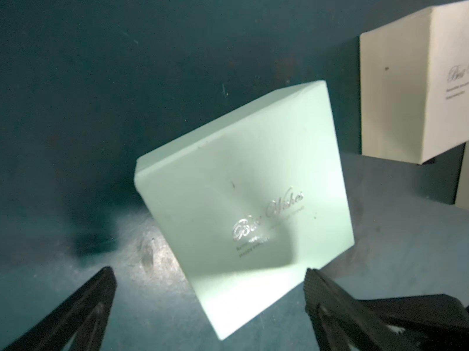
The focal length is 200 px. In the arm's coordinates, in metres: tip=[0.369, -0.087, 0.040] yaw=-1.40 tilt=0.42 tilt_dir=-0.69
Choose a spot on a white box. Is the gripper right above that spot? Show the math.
White box: pixel (427, 82)
Where the gripper would land: (211, 282)
Error right in the picture ≈ 0.121 m
Error up in the picture ≈ 0.091 m
Picture right, in the arm's axes = (cos(yaw), sin(yaw)) = (cos(-1.40), sin(-1.40)) = (0.170, -0.985)
Picture up, in the arm's axes = (-sin(yaw), cos(yaw)) = (0.985, 0.170)
Move = error right × picture right + error up × picture up = 0.121 × (0.170, -0.985) + 0.091 × (0.985, 0.170) = (0.110, -0.104) m
Target = tip + move = (0.369, -0.087) + (0.110, -0.104) = (0.479, -0.191) m
Distance to move = √(0.110² + (-0.104)²) = 0.151 m
Lined up (within 0.02 m)? 0.151 ≥ 0.02, so no
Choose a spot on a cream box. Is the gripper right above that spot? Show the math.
Cream box: pixel (241, 187)
Where the gripper would land: (211, 282)
Error right in the picture ≈ 0.011 m
Error up in the picture ≈ 0.046 m
Picture right, in the arm's axes = (cos(yaw), sin(yaw)) = (cos(-1.40), sin(-1.40)) = (0.170, -0.985)
Picture up, in the arm's axes = (-sin(yaw), cos(yaw)) = (0.985, 0.170)
Move = error right × picture right + error up × picture up = 0.011 × (0.170, -0.985) + 0.046 × (0.985, 0.170) = (0.047, -0.003) m
Target = tip + move = (0.369, -0.087) + (0.047, -0.003) = (0.416, -0.090) m
Distance to move = √(0.047² + (-0.003)²) = 0.047 m
Lined up (within 0.02 m)? 0.047 ≥ 0.02, so no
